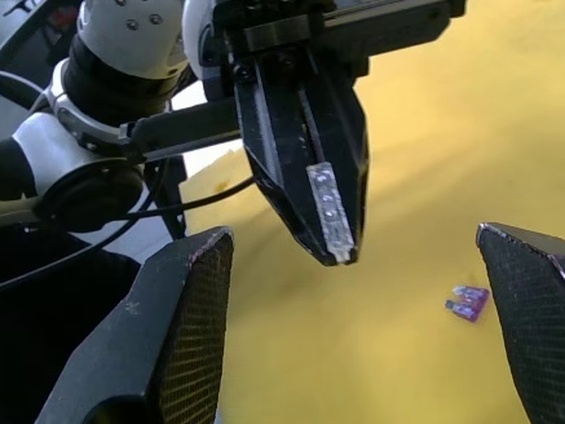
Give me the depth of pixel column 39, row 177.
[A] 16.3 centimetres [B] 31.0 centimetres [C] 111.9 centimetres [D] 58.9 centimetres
[B]
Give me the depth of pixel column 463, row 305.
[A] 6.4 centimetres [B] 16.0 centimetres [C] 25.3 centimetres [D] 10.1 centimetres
[C]
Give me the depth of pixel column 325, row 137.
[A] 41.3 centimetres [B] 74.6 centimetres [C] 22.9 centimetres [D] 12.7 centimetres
[D]
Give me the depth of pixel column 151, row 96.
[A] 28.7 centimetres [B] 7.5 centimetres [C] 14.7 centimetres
[A]
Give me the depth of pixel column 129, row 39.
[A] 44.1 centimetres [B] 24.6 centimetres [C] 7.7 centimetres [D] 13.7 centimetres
[B]
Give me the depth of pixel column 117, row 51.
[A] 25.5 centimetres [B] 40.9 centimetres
[A]
